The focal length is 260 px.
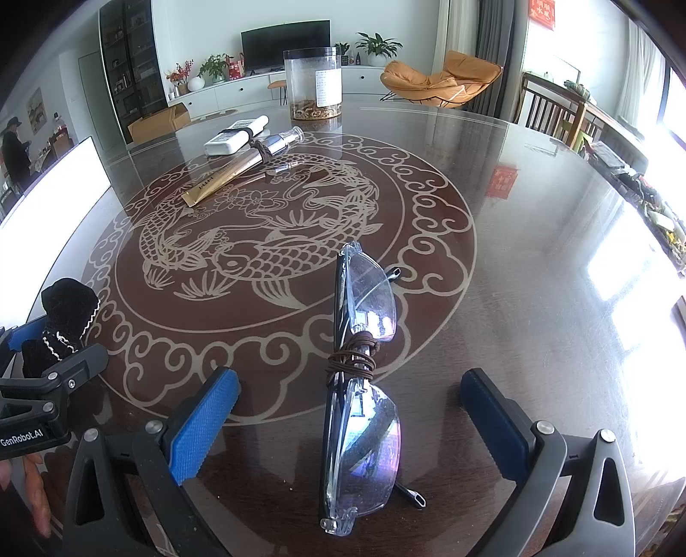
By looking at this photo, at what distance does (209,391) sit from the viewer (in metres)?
0.09

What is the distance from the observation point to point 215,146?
260mm

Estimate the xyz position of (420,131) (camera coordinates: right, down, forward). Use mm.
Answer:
(103, -227, 308)

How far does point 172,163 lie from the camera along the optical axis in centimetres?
27.6

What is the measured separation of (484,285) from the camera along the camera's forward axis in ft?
0.49

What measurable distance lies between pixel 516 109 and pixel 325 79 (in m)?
2.35

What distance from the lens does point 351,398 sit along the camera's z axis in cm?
7.8

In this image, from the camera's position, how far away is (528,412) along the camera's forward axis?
0.10 meters

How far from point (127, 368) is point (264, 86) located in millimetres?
2811

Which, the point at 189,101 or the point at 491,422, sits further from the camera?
the point at 189,101

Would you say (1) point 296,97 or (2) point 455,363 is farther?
(1) point 296,97

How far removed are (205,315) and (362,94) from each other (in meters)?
2.77

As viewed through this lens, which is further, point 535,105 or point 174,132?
point 535,105

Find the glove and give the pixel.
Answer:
[64, 317]

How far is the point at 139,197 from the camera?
229mm

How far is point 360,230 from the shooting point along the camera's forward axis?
17.6 centimetres

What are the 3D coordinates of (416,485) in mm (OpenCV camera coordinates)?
(29, 81, 87)

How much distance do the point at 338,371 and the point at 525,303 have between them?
131 mm
